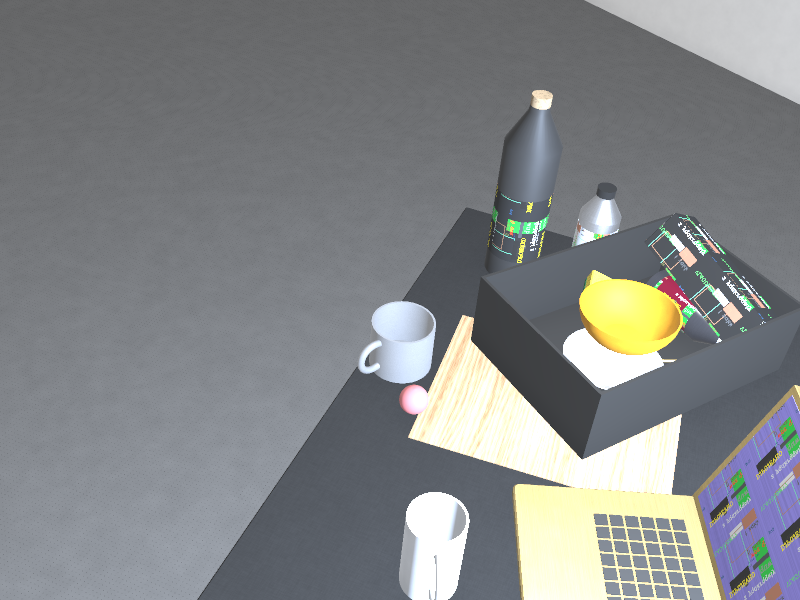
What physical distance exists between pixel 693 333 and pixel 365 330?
1.444 m

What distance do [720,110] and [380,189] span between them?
5.523 ft

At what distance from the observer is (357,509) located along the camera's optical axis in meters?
1.100

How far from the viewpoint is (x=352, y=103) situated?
3.787 meters

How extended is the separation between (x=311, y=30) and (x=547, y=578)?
3716mm

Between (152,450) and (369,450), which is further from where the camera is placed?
(152,450)

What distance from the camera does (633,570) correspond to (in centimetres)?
104.6

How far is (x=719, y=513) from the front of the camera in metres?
1.073

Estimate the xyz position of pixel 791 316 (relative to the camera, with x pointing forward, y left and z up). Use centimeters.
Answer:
(126.2, -54.5, -2.3)

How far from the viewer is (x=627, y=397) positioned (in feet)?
3.765

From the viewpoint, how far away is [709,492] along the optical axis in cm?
110.5

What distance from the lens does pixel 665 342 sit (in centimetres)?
119.3

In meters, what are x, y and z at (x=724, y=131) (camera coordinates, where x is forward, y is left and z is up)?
(3.826, -1.370, 0.711)

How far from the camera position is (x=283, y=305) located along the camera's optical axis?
275.2 centimetres

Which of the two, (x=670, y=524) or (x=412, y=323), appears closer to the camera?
(x=670, y=524)

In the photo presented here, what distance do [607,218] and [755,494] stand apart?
1.726ft

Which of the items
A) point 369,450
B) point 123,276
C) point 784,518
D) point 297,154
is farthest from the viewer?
point 297,154

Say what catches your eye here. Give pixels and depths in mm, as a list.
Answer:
- bowl [629,316]: 1292 mm
- bottle [524,187]: 1355 mm
